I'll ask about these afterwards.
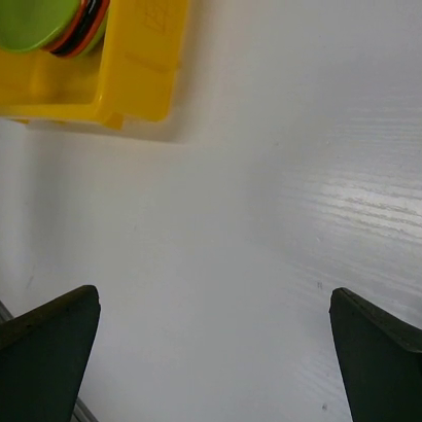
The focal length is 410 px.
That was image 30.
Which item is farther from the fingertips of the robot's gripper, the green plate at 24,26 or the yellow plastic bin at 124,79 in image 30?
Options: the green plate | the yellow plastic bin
the green plate
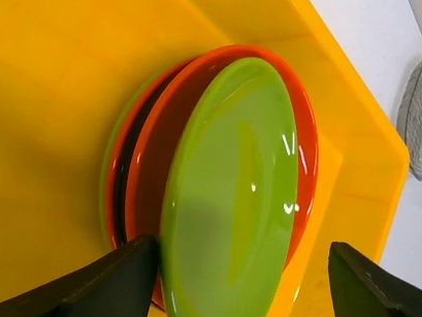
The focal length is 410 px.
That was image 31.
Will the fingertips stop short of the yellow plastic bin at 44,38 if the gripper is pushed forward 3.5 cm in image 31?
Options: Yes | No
Yes
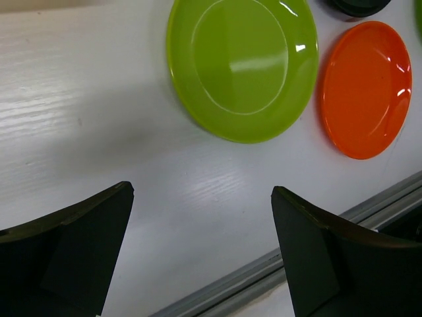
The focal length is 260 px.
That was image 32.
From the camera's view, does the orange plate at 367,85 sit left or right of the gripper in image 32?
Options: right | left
right
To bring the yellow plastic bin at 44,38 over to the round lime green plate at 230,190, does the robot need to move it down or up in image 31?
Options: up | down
down
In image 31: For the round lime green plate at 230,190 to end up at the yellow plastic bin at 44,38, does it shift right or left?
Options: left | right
left
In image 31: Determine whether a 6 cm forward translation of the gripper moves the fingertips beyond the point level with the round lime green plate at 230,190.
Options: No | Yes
Yes
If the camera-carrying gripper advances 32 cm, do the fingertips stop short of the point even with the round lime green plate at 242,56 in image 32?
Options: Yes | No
No
